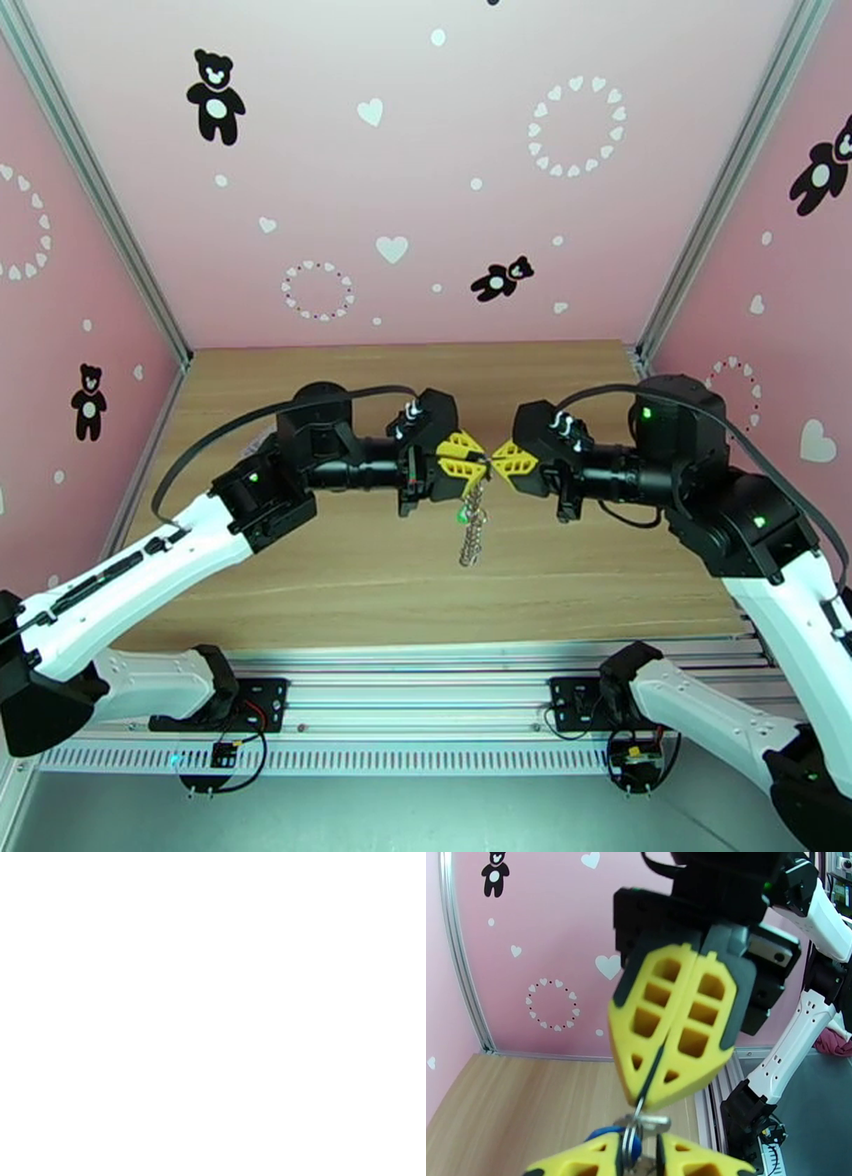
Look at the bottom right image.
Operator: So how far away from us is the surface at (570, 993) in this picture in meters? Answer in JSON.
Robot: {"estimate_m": 0.691}
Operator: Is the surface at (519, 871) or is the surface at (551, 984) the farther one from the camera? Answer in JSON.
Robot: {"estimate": "surface at (551, 984)"}
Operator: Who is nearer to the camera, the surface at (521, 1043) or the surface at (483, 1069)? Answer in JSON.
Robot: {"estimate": "surface at (483, 1069)"}
